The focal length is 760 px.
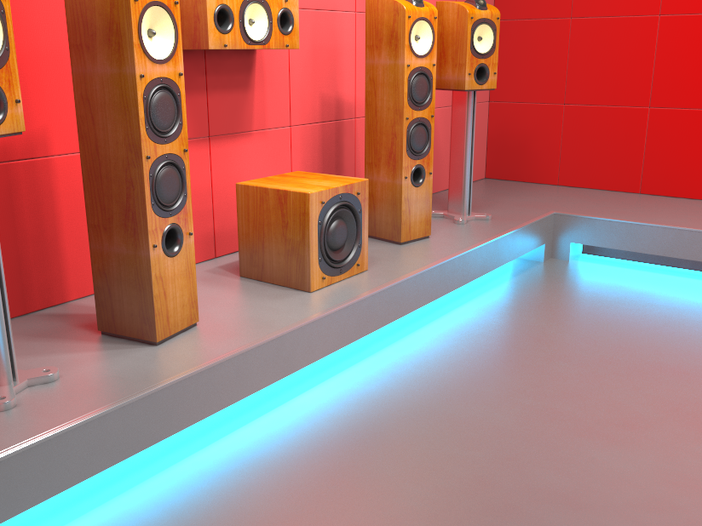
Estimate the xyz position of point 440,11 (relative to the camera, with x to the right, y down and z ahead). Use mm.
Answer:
(427, -1199, 3634)

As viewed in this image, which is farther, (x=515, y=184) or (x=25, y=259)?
(x=515, y=184)

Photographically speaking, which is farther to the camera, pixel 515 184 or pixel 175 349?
pixel 515 184

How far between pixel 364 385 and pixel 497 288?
1.26m

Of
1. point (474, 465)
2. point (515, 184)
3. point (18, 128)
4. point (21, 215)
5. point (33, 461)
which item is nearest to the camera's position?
point (33, 461)

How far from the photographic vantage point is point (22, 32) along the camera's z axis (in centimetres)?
230

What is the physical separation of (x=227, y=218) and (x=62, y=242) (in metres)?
0.78

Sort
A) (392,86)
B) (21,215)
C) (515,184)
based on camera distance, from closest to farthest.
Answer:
(21,215) < (392,86) < (515,184)

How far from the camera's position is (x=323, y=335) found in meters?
2.47

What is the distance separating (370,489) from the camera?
6.29ft

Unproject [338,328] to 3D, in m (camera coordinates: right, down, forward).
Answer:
(-0.04, 0.22, 2.54)

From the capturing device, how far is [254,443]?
2.14 metres

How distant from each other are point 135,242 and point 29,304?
586 mm

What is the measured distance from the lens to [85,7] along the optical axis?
6.55 feet

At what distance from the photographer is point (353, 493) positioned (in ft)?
6.24

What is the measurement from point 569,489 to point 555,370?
0.77 meters

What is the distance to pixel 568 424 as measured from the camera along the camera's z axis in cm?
226

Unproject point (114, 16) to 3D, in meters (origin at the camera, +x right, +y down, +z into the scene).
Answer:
(-0.62, -0.64, 1.96)

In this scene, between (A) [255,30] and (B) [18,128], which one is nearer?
(B) [18,128]

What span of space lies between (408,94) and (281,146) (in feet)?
1.99

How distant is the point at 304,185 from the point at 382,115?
73 centimetres

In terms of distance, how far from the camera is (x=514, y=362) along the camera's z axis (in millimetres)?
2716

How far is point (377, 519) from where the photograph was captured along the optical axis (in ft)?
5.89
